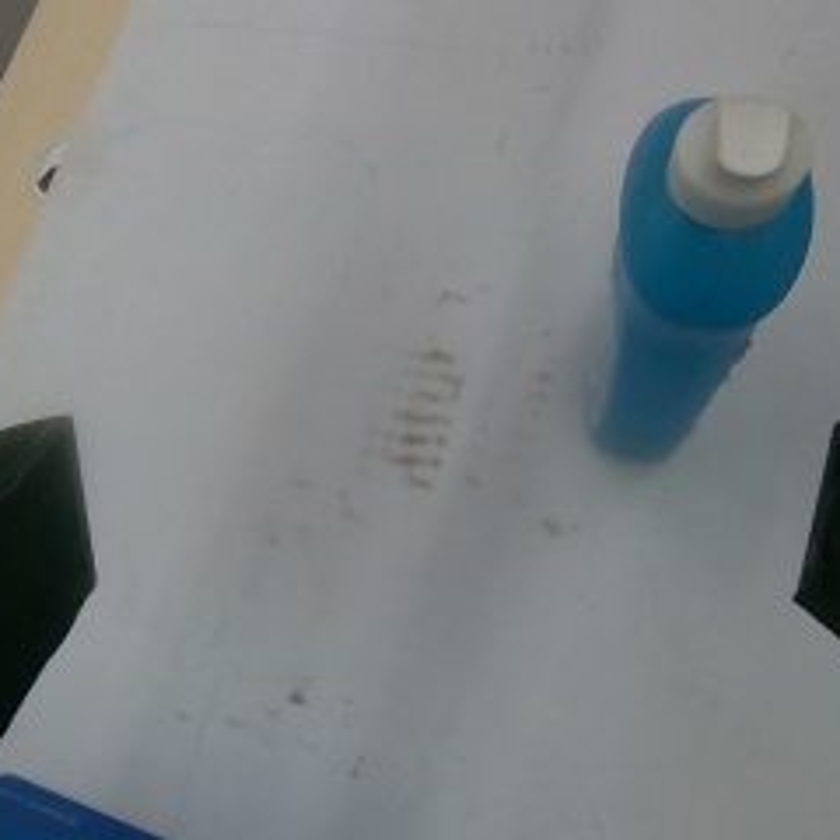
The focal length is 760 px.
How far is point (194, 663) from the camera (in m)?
0.37
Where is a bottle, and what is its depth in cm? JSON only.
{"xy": [715, 201], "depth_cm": 19.3}
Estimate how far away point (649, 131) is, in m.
0.23
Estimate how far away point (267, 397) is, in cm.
40.4
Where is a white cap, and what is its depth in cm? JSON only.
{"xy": [740, 152], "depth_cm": 18.3}
